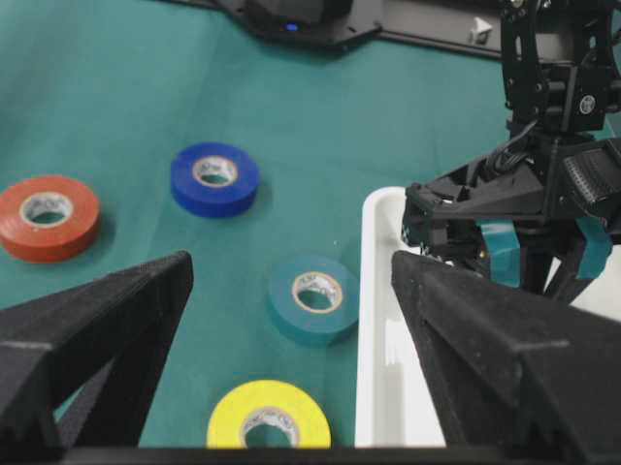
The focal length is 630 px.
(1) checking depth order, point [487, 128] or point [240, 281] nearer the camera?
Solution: Comparing how far point [487, 128] and point [240, 281] are from the camera, the nearer is point [240, 281].
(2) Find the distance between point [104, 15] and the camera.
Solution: Seen from the camera, point [104, 15] lies at a depth of 0.656 m.
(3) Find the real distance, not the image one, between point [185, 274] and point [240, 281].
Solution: A string stretched from point [185, 274] to point [240, 281] would measure 0.311 m.
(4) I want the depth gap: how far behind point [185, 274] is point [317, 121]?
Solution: Depth-wise, point [317, 121] exceeds point [185, 274] by 0.452 m.
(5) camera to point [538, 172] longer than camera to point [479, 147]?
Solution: no
